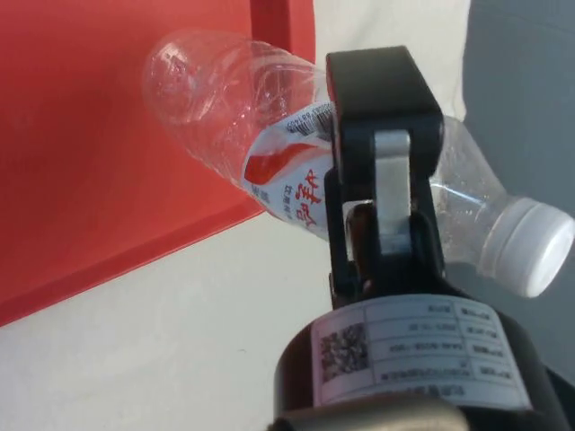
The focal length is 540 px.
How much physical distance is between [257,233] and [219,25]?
0.625 feet

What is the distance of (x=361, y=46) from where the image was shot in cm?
45.5

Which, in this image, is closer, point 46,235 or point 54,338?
point 46,235

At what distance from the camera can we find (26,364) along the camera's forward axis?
0.41m

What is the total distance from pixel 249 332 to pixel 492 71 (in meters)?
0.79

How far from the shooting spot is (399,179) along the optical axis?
0.496 feet

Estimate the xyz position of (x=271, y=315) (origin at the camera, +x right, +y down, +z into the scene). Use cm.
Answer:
(-1.8, 9.5, 57.0)

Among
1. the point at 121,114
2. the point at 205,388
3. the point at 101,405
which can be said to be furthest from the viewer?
the point at 205,388

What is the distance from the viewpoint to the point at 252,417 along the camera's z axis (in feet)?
2.13

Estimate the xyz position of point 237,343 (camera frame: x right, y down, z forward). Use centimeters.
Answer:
(-5.3, 12.1, 56.0)

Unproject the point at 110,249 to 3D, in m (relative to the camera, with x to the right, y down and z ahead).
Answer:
(-0.131, 0.018, 0.403)

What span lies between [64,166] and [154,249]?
96mm

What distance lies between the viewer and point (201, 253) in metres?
0.46

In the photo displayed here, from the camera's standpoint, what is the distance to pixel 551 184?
3.511ft

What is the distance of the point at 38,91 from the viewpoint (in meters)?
0.32

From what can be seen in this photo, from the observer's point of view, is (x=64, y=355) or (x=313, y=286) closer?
(x=64, y=355)

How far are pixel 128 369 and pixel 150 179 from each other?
0.611 ft

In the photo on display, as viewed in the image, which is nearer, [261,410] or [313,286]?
[313,286]

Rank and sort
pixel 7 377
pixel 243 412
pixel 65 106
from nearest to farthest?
pixel 65 106 → pixel 7 377 → pixel 243 412

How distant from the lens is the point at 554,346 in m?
1.26

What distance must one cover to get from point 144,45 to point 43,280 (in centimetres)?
17.5

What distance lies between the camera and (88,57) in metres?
0.33

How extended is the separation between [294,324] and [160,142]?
0.29 m
